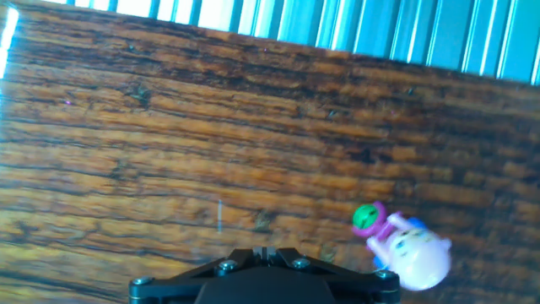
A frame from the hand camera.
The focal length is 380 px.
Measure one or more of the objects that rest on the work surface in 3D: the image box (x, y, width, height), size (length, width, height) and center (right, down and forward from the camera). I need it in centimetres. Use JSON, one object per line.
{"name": "pink plastic toy", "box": [352, 202, 99, 88], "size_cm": [6.5, 5.2, 9.0], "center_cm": [11.6, 7.9, 35.5]}

